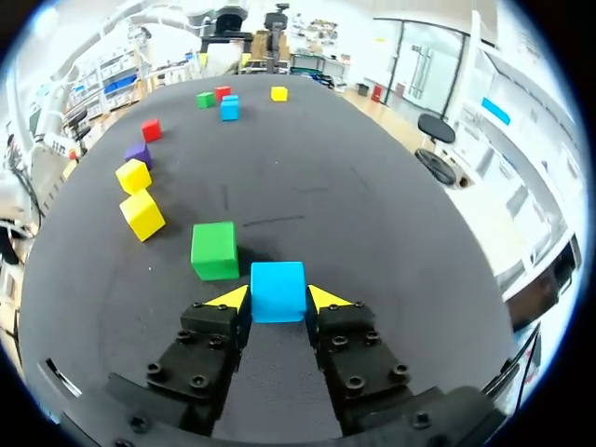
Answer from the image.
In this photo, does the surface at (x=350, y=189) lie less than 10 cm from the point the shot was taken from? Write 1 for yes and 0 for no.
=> 0
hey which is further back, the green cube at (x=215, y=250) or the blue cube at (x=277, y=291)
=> The green cube.
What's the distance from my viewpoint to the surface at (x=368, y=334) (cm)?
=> About 6.2 cm.
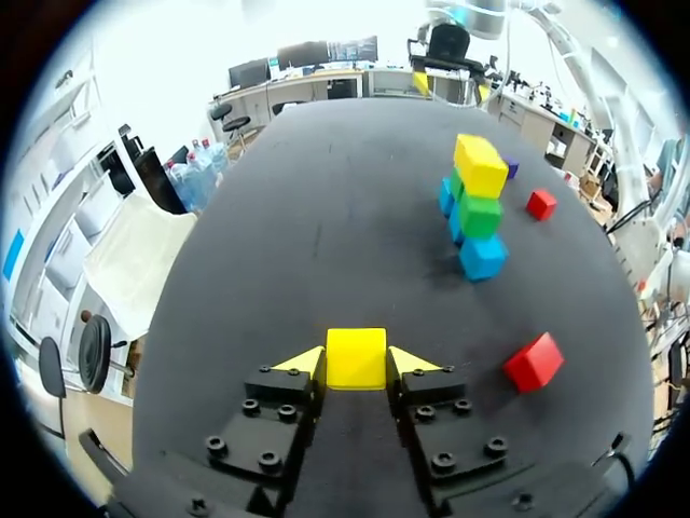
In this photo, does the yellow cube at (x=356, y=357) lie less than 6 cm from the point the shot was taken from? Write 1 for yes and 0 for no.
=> 0
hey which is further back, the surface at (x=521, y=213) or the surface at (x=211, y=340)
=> The surface at (x=521, y=213).
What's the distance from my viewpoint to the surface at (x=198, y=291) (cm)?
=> About 18.8 cm.
